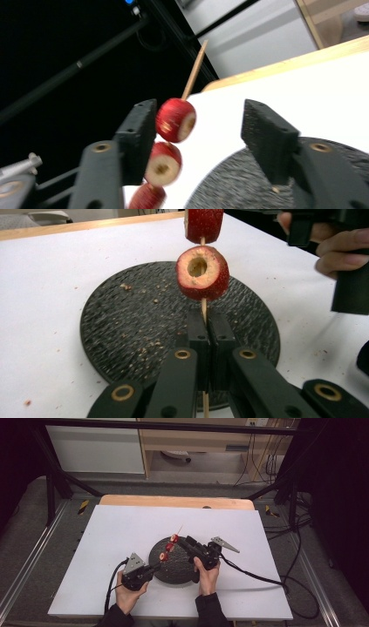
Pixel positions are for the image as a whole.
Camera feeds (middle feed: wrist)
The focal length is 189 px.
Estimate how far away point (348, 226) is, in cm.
14.2
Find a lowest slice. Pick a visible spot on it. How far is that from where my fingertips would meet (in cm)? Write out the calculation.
Where the fingertips would meet: pixel (201, 324), depth ~ 11.2 cm
Lowest slice: pixel (201, 273), depth ~ 10.2 cm
Forward = object depth - fingertip depth = 10.2 - 11.2 = -1.0 cm
Right of the fingertips ~ -0.1 cm
Down from the fingertips ~ -2.8 cm
Total distance = sqrt(forward**2 + right**2 + down**2) = sqrt((-1.0)**2 + (-0.1)**2 + (-2.8)**2) = 3.0 cm
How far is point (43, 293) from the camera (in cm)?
23.0
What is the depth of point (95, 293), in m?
0.209
